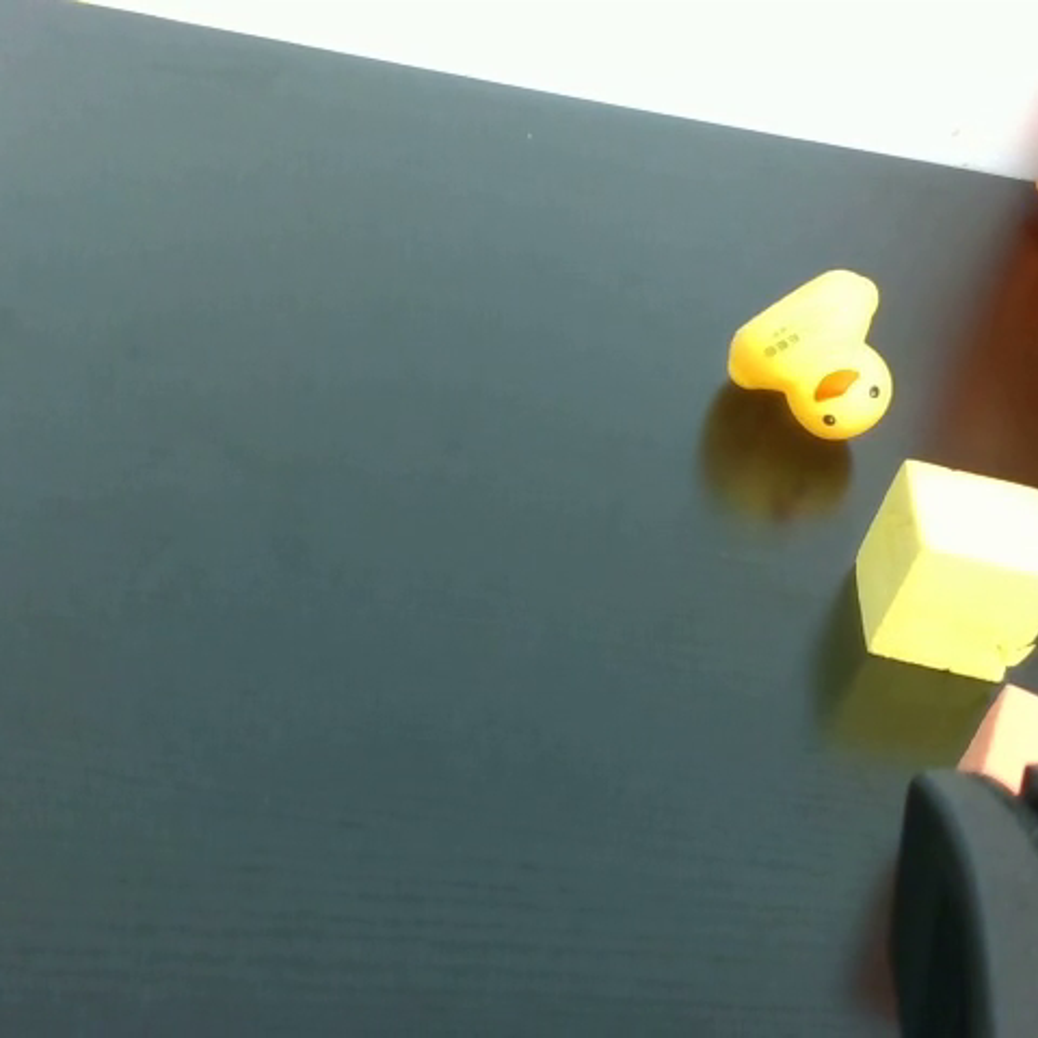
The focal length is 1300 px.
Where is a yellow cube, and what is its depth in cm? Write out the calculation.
Position in the image: (961, 556)
Endpoints: (940, 669), (985, 478)
Size in pixels = √((985 - 940)² + (669 - 478)²) = 196 px
Physical size ≈ 4.9 cm
Distance from the camera = focal length × physical size / size in pixels = 1300 × 4.9 / 196 = 32.5 cm
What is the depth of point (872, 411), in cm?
38.2
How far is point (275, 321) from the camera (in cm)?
39.3
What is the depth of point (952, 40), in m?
0.561
